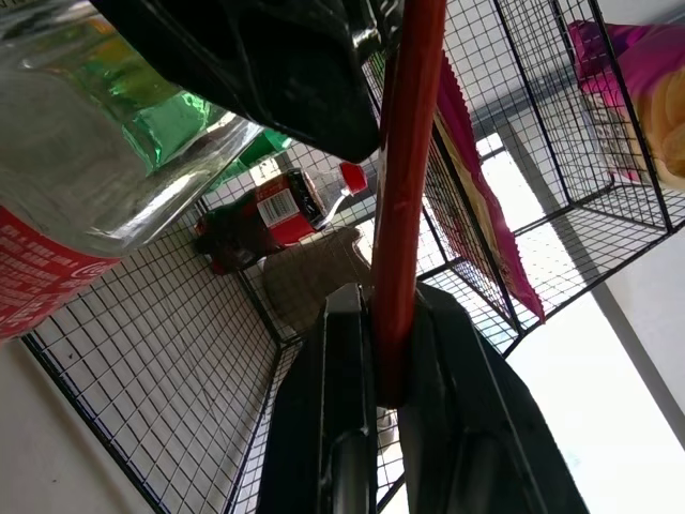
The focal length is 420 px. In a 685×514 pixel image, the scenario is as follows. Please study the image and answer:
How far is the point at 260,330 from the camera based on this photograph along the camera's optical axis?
1.338 feet

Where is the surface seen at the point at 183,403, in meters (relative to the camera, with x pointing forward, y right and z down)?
(0.243, -0.091, 0.086)

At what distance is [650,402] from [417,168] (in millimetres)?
960

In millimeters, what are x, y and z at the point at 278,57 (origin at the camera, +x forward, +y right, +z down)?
(66, -9, -31)

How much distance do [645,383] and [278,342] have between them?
2.438ft

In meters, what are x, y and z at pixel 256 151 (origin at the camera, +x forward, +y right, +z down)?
(0.351, -0.069, -0.087)

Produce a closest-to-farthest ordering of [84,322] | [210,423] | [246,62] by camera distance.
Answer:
[246,62], [84,322], [210,423]

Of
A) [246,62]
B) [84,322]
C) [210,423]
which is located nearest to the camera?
[246,62]

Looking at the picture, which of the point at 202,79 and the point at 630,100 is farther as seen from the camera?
the point at 630,100

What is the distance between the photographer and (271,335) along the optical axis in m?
0.43

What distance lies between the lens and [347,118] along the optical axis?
0.07 m

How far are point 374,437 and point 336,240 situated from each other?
1.388ft

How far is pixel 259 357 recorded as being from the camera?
0.38 meters

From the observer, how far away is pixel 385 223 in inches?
2.77

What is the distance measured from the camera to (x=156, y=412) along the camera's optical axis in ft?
0.72

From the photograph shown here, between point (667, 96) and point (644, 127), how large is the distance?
0.03 m

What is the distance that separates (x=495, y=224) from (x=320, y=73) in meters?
0.18

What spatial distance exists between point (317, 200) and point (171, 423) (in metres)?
0.20

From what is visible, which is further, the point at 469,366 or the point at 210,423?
the point at 210,423

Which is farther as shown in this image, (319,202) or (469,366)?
(319,202)

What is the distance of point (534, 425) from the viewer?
60 millimetres

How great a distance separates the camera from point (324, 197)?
0.35m

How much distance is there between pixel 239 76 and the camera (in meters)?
0.07
